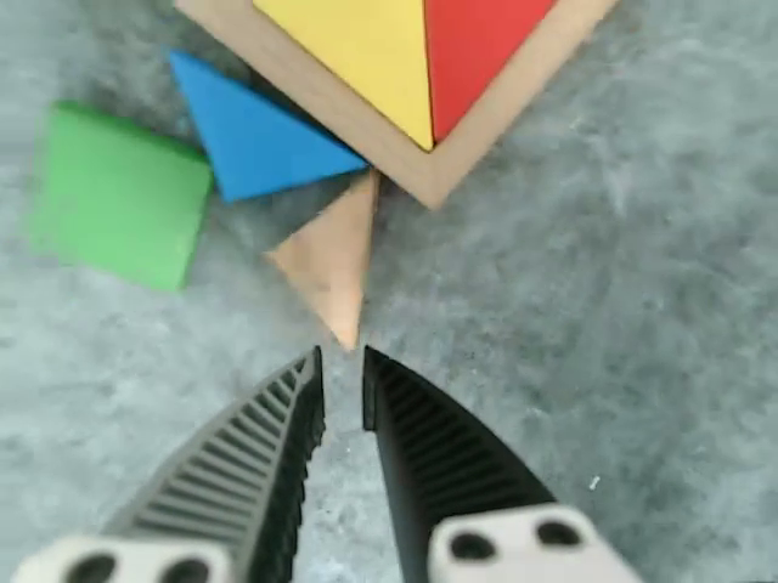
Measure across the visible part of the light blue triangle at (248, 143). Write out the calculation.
Real span: about 2.2 cm
Edges: (221, 189), (273, 102)
Span in pixels = sqrt((273 - 221)^2 + (189 - 102)^2) = 101 px
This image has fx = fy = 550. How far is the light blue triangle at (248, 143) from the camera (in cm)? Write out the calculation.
Distance from the camera = focal length * real span / span in pixels = 550 * 2.2 / 101 = 12.0 cm
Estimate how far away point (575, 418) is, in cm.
15.6
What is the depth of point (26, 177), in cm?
13.4
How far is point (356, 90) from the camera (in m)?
0.111
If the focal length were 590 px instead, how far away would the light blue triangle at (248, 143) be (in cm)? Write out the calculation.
Distance from the camera = focal length * real span / span in pixels = 590 * 2.2 / 101 = 12.9 cm
